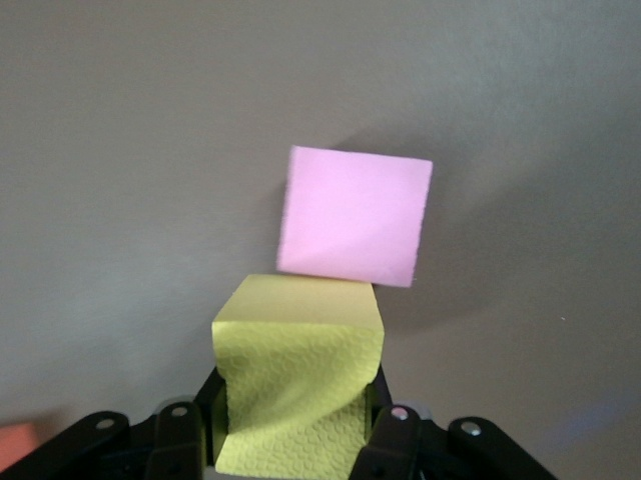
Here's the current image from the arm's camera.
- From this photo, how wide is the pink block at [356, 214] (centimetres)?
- 6.5 cm
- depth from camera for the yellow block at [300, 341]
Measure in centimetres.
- 12.9 cm
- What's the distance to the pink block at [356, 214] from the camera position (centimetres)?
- 18.1 cm
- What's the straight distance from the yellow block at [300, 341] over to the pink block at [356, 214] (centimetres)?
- 7.3 cm
